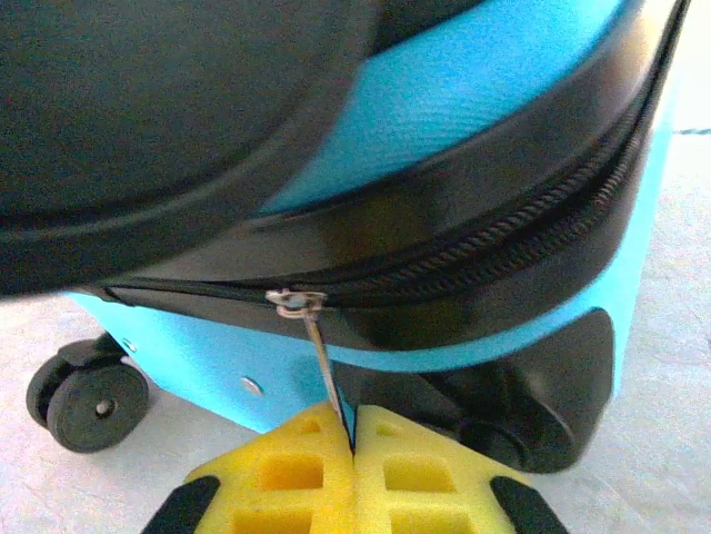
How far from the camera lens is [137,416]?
287 mm

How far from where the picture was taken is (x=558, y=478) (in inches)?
8.13

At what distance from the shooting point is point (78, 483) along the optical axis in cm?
27.1

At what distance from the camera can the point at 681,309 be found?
10.11 inches

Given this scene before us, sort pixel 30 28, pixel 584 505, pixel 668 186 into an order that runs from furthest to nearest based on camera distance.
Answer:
pixel 668 186
pixel 584 505
pixel 30 28

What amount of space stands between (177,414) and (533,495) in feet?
0.92

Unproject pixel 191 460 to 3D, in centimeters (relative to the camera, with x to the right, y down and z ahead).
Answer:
(-9.6, 11.6, 26.4)

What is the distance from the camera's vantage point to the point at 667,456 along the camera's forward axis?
0.20 m

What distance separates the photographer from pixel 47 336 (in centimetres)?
39.5

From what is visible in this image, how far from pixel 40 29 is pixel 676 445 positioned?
27.0 cm

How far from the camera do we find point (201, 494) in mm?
60

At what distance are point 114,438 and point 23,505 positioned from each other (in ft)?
0.21

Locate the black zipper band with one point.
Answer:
(500, 223)

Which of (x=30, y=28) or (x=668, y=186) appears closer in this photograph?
(x=30, y=28)

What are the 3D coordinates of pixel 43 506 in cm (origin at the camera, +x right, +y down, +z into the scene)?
(-18.8, 14.6, 26.5)

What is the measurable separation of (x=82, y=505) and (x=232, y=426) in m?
0.10

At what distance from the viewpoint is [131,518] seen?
245mm

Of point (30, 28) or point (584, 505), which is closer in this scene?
point (30, 28)

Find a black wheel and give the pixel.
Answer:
(89, 406)

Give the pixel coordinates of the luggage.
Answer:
[522, 56]
